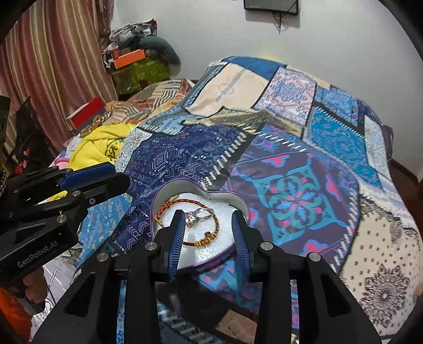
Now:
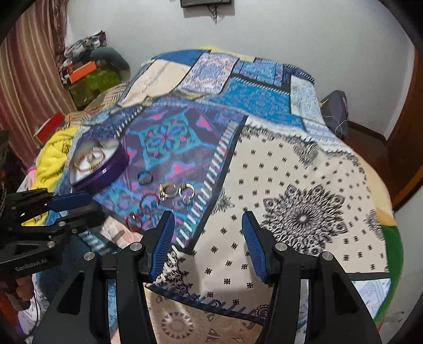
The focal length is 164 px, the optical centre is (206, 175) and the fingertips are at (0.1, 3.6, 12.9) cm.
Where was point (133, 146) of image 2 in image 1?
[250, 202]
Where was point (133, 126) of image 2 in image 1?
[243, 167]
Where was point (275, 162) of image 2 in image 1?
[378, 243]
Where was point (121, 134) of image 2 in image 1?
[222, 172]
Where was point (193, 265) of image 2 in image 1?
out of view
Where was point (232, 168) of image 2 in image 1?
[353, 250]
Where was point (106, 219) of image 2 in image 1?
[226, 314]
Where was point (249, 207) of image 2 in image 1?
[355, 286]
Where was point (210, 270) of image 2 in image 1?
out of view
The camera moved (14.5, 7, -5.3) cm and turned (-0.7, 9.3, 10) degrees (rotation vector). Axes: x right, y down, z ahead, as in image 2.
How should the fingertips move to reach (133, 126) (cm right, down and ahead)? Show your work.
Same point in image 1: (243, 167)
Lens distortion: too large to triangulate
Depth by eye ≈ 27.1 cm
Right of the camera ≈ -13.3 cm
Down from the camera ≈ -8.9 cm
Offset = (right, down, depth) − fingertips = (-13.3, -8.9, 27.1) − (0.1, 3.6, 12.9) = (-13.4, -12.5, 14.2) cm
Between the fingers? no
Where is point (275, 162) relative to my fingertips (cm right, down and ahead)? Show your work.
Same point in image 1: (378, 243)
Lens distortion: too large to triangulate
Depth by eye ≈ 20.7 cm
Right of the camera ≈ 9.4 cm
Down from the camera ≈ -1.7 cm
Offset = (right, down, depth) − fingertips = (9.4, -1.7, 20.7) − (0.1, 3.6, 12.9) = (9.3, -5.3, 7.8) cm
Between the fingers? no
